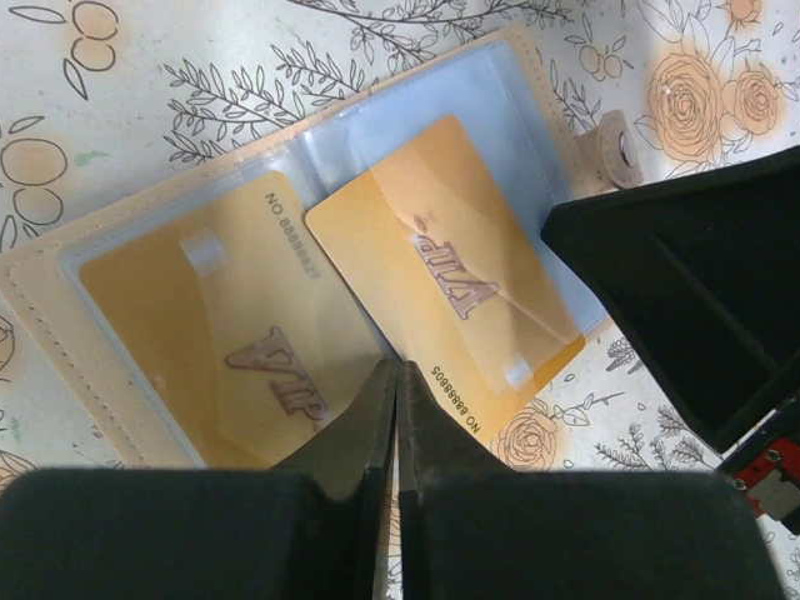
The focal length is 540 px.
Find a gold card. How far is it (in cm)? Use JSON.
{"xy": [221, 294], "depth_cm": 13.1}
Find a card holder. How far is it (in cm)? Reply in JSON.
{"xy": [483, 84], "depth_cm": 16.2}
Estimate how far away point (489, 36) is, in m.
0.167
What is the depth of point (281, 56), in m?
0.143
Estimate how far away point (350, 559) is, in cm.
5.2
